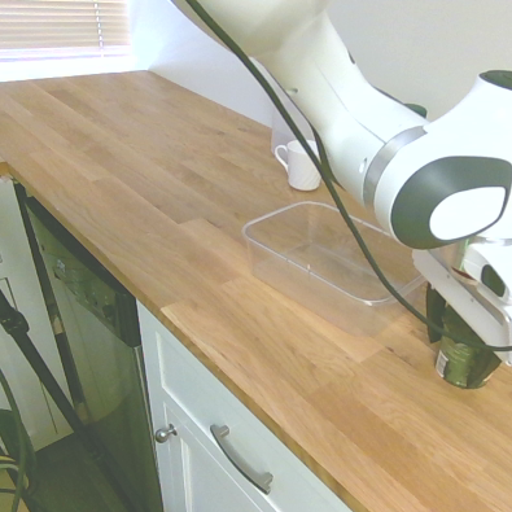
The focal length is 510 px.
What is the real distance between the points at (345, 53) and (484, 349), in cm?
33.2
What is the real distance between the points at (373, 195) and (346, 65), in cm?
11.0
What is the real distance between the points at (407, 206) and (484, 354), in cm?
23.9
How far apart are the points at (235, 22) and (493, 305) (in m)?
0.362
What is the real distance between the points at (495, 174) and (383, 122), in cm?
10.7
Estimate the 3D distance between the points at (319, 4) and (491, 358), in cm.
40.5
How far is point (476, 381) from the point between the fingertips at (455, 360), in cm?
5.5
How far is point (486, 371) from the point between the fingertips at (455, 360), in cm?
6.6
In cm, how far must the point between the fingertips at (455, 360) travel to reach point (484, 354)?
8.7
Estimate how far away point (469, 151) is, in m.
0.393
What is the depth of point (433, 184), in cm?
38.5
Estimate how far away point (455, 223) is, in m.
0.409
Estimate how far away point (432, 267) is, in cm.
59.9
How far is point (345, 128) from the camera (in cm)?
45.8
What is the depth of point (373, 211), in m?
0.436
